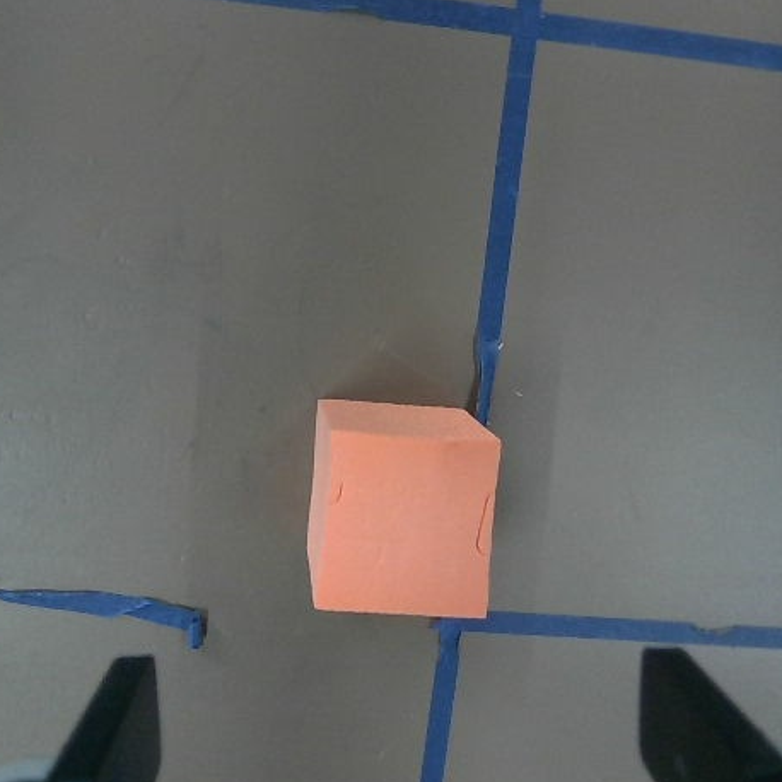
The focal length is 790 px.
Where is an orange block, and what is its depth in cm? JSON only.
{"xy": [405, 475], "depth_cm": 26.3}
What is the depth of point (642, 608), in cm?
33.9
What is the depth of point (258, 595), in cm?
32.7
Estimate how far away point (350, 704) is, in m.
0.337
